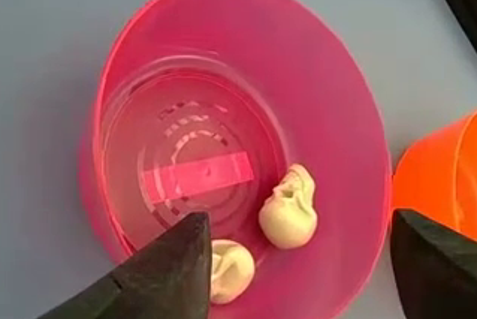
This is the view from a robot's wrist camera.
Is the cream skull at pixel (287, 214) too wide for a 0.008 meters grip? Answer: yes
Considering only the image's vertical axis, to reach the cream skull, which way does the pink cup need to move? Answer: down
